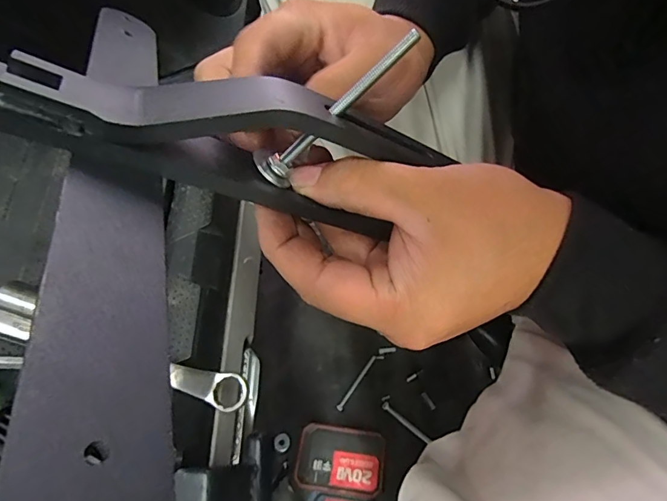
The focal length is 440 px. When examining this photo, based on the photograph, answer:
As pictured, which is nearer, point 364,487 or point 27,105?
point 27,105

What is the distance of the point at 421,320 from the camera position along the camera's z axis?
17.9 centimetres

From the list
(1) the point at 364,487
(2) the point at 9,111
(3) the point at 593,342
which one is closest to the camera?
(2) the point at 9,111

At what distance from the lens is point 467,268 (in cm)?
17.6

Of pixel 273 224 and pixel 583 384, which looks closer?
pixel 273 224

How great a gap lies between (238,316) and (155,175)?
0.867 feet

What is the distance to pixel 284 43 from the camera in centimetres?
21.3

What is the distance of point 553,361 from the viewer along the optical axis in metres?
0.283

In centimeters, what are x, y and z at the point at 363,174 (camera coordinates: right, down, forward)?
(1.4, -3.3, 18.9)

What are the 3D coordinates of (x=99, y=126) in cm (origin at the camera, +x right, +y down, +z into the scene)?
(-7.8, -4.2, 15.4)

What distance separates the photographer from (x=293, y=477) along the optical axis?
56.4 centimetres

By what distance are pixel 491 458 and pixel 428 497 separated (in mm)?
44

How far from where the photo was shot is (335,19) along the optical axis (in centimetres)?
22.9

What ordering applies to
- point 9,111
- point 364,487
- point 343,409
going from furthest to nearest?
point 343,409 → point 364,487 → point 9,111

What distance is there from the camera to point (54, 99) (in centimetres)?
14.8

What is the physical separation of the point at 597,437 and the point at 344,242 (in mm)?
151

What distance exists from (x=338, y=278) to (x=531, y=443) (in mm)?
128

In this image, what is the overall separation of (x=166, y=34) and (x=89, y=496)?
17.38 inches

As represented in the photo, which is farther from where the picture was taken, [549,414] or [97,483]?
[549,414]

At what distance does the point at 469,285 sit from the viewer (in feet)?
0.577

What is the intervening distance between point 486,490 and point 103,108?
0.224 metres

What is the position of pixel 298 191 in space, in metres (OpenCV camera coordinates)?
(-0.015, -0.028, 0.205)

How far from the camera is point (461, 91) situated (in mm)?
393
